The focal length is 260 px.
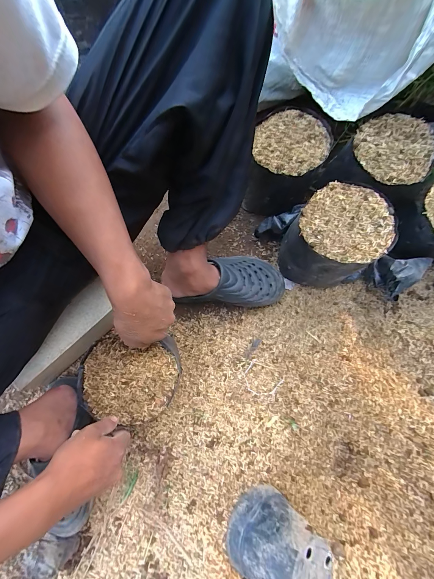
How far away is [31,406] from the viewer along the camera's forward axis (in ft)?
1.40

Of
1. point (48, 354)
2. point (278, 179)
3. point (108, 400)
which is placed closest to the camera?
point (108, 400)

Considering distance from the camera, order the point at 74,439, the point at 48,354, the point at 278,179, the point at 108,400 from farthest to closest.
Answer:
the point at 278,179 > the point at 48,354 > the point at 108,400 > the point at 74,439

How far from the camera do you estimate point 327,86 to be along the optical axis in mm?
571

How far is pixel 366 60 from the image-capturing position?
524 millimetres

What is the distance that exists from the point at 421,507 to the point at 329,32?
2.968ft

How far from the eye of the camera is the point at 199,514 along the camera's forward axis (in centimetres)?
43.4

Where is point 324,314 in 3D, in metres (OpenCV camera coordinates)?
(0.246, 0.058, 0.629)

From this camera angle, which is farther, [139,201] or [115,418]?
[115,418]

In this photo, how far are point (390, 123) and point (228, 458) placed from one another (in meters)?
0.72

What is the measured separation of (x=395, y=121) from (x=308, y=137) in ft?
0.58

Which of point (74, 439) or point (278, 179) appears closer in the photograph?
point (74, 439)

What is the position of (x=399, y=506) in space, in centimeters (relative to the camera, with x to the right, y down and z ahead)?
(35.2, 42.6, 54.3)

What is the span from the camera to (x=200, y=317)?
59.9 centimetres

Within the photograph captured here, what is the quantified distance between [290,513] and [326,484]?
0.19 meters

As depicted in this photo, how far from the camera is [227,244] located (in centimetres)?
64.7

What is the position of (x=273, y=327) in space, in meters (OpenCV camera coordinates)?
(0.120, 0.084, 0.587)

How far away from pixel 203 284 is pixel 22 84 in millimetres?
382

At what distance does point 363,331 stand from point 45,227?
655mm

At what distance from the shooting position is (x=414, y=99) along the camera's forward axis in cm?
59.2

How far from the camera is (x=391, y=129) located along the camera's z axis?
54.8 centimetres

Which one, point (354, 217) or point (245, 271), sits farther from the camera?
point (245, 271)

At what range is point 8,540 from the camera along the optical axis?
9.20 inches
